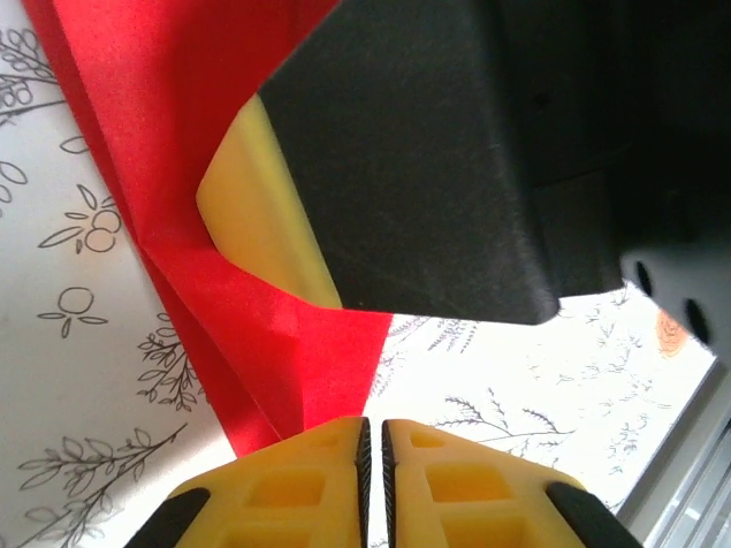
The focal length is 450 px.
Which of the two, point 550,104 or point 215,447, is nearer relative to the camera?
point 550,104

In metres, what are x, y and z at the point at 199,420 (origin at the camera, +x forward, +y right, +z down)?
(0.104, -0.039, 0.034)

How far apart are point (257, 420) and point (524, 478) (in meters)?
0.070

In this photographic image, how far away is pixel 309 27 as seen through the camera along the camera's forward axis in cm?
11.0

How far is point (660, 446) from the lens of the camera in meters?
0.229

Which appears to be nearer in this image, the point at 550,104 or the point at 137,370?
the point at 550,104

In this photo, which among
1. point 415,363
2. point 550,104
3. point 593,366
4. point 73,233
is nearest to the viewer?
point 550,104

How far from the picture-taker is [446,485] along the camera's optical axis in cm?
6.9

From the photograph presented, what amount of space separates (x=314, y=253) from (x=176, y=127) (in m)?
0.049

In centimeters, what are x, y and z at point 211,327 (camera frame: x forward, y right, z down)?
(10.3, -3.5, 1.2)

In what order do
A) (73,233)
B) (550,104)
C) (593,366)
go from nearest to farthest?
(550,104) < (73,233) < (593,366)

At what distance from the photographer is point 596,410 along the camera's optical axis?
193mm

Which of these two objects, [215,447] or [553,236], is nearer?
[553,236]

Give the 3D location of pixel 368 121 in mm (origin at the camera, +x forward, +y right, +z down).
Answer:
(62, 0, -21)

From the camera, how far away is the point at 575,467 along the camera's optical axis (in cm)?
18.8

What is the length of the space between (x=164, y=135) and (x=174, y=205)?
0.015 meters

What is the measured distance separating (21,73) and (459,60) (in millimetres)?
80

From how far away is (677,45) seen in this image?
5.1cm

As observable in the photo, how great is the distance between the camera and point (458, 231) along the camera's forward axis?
0.065 metres

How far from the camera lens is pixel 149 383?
0.098 meters

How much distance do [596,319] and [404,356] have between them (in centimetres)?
10.0

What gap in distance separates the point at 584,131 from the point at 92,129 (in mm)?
89

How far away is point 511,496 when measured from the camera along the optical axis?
5.9cm
